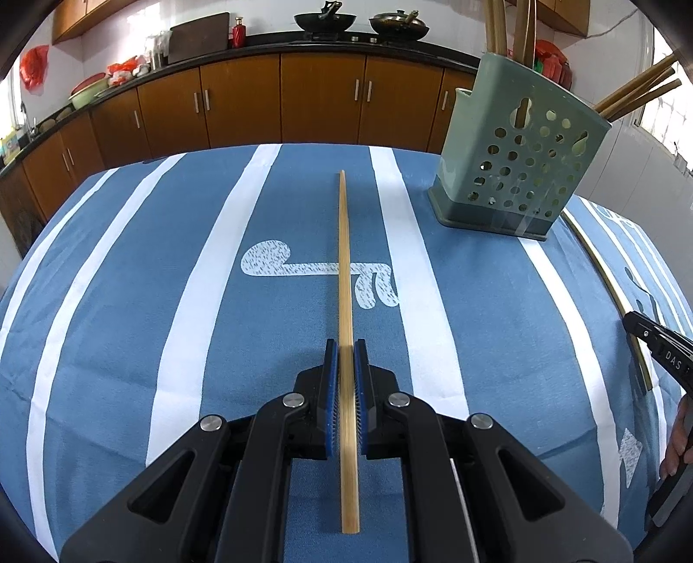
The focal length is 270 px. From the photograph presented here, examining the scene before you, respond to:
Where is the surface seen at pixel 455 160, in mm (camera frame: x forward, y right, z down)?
(176, 83, -91)

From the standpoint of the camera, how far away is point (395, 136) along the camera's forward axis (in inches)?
46.35

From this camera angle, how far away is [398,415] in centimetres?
6.8

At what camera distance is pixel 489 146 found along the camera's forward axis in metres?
0.146

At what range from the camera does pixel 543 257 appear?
0.193m

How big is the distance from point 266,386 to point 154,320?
3.20 inches

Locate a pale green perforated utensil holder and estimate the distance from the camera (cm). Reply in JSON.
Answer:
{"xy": [519, 160], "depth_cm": 15.0}

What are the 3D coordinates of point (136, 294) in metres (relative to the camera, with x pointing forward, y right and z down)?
(0.137, -0.138, 0.009)

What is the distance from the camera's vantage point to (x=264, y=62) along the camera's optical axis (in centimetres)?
81.9

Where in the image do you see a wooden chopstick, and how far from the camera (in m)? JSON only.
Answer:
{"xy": [344, 259], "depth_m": 0.163}

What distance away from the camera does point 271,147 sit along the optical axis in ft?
0.894

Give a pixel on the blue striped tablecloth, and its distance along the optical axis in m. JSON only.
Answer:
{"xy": [129, 303], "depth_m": 0.132}

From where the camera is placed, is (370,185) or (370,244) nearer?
(370,244)

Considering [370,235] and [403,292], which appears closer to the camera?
[403,292]

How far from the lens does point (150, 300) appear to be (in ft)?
0.446

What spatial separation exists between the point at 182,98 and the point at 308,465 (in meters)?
1.417

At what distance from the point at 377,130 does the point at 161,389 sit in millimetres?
1335

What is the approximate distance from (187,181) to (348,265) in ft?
0.644

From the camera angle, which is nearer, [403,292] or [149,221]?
[403,292]

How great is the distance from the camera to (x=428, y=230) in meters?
0.196
